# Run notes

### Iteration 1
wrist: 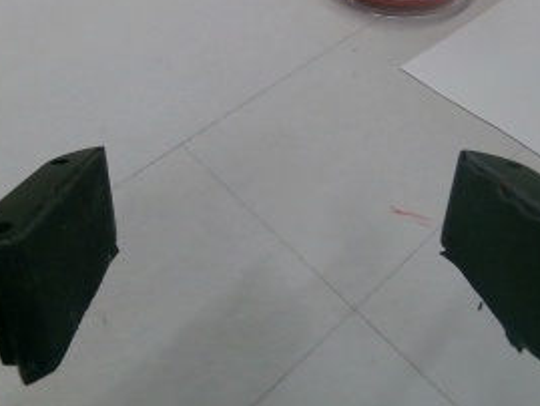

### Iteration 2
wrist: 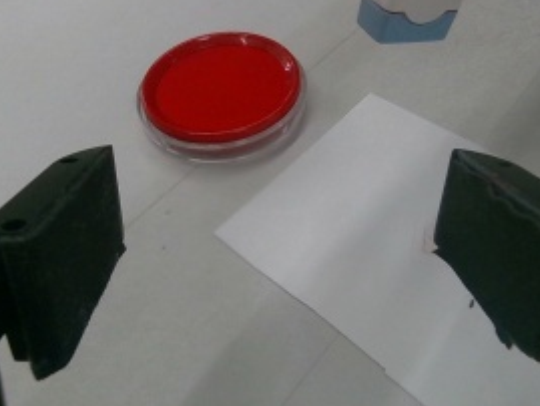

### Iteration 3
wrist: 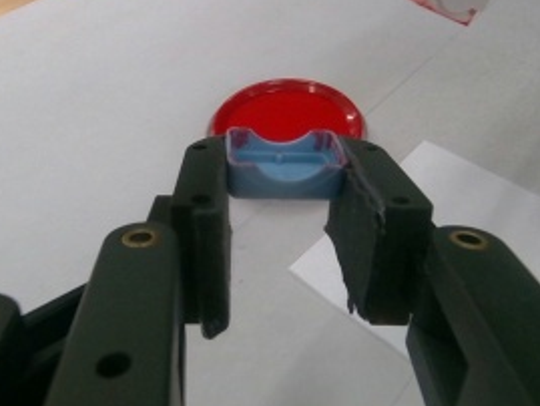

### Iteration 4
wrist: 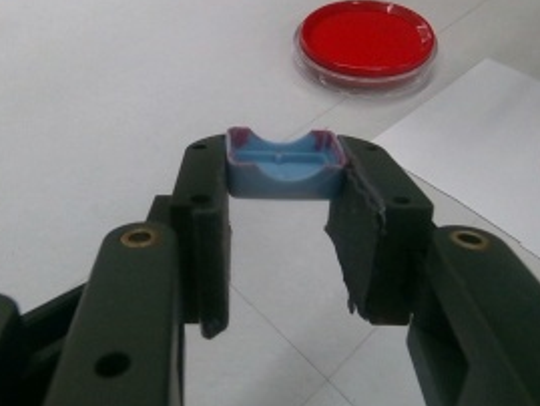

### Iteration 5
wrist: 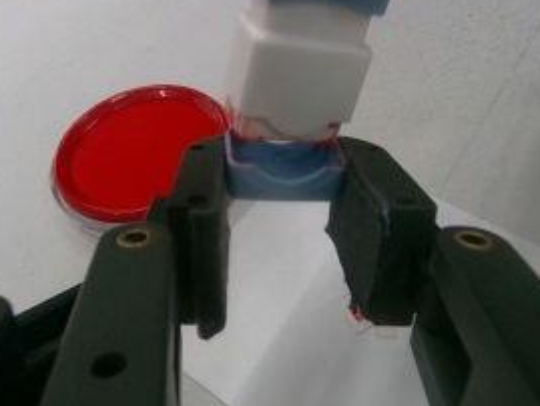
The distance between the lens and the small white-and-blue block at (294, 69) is seventy-four millimetres.
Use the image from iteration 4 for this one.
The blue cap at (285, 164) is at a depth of eighty-four millimetres.
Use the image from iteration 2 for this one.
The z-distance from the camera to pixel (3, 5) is two hundred ninety millimetres.
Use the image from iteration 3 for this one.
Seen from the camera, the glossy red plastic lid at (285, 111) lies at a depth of two hundred thirty millimetres.
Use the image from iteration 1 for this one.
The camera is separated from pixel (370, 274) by one hundred forty-three millimetres.
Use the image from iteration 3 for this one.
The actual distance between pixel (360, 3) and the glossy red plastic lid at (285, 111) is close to one hundred fifty-three millimetres.
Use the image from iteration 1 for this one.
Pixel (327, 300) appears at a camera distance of one hundred thirty-eight millimetres.
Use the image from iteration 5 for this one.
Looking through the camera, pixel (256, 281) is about one hundred fifty-four millimetres away.
